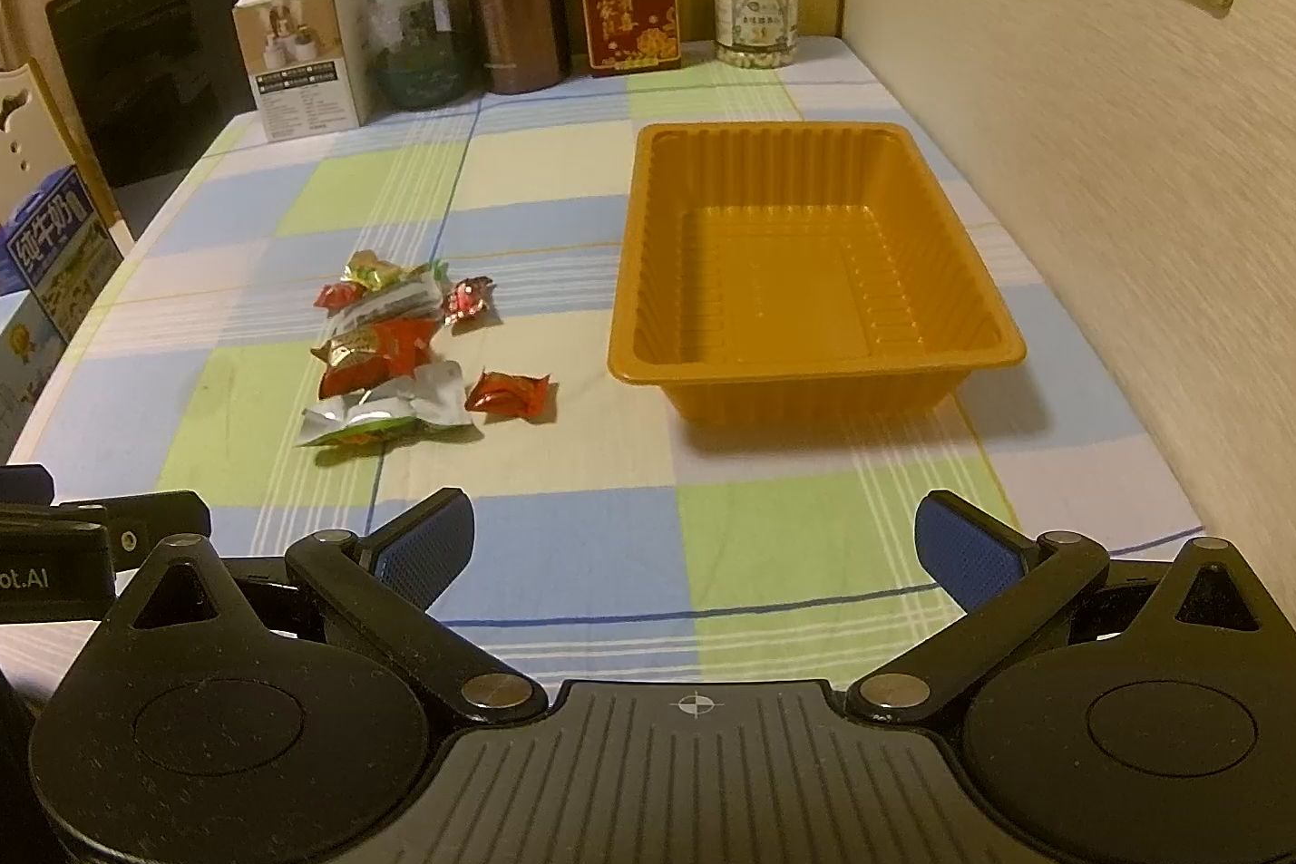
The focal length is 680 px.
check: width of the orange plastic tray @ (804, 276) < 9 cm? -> no
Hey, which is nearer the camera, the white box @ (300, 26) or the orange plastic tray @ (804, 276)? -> the orange plastic tray
